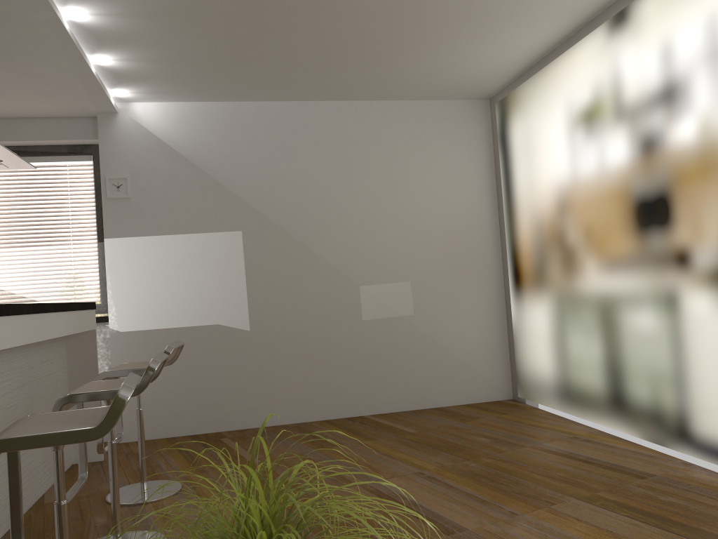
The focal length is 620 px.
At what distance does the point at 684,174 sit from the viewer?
333 centimetres

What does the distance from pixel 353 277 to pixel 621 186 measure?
235cm

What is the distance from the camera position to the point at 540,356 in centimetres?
505

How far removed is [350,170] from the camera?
5.45m

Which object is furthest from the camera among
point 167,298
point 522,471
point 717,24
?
point 167,298

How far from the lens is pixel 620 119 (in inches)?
151

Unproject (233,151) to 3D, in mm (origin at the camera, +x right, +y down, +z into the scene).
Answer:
(-1058, -999, 5255)

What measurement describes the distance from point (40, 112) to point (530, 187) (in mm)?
3960

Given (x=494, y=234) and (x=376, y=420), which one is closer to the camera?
(x=376, y=420)

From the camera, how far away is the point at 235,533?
85 cm

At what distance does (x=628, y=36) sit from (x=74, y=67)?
3.49 m

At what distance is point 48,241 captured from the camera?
5.22 m

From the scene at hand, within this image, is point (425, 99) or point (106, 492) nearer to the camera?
point (106, 492)

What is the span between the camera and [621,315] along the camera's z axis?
395 cm

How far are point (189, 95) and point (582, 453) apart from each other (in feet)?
12.9

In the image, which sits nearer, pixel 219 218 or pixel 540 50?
pixel 540 50

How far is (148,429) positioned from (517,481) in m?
3.05

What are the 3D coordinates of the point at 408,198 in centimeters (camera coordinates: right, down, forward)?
(44, -63, 554)

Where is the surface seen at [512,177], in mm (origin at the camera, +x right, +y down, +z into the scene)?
(1316, -792, 5342)

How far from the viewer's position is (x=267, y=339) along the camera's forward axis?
17.2ft

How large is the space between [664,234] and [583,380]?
1.35m

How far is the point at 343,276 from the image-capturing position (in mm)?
5393

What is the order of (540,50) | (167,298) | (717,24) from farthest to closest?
(167,298) > (540,50) > (717,24)
